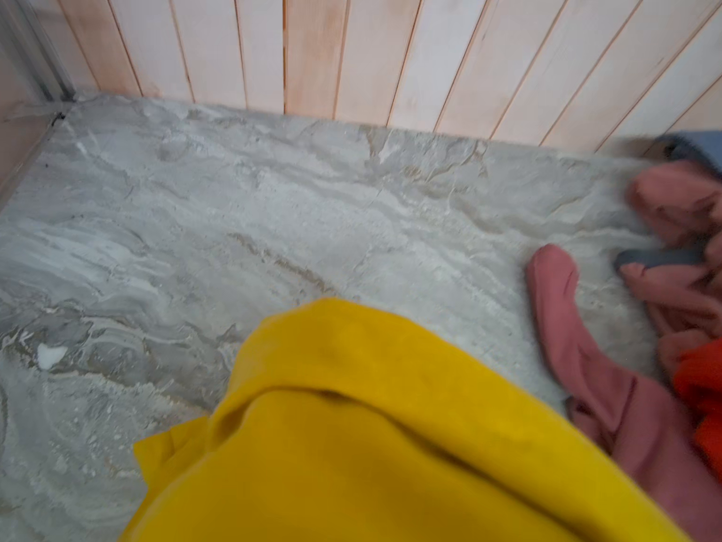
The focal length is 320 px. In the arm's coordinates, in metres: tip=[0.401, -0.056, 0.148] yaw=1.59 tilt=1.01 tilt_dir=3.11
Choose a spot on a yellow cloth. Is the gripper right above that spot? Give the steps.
Yellow cloth: at (369, 450)
Where the gripper would land: (300, 485)
Offset right in the picture ≈ 0.017 m
Offset up in the picture ≈ 0.007 m
Picture right, in the arm's axes = (cos(yaw), sin(yaw)) = (cos(1.59), sin(1.59)) = (-0.019, 1.000)
Picture up, in the arm's axes = (-sin(yaw), cos(yaw)) = (-1.000, -0.019)
Move = offset right × picture right + offset up × picture up = 0.017 × (-0.019, 1.000) + 0.007 × (-1.000, -0.019) = (-0.007, 0.017) m
New position = tip + move = (0.401, -0.056) + (-0.007, 0.017) = (0.394, -0.039) m
Length of the move = √((-0.007)² + 0.017²) = 0.018 m
Lined up (within 0.02 m)? 0.018 < 0.02, so yes
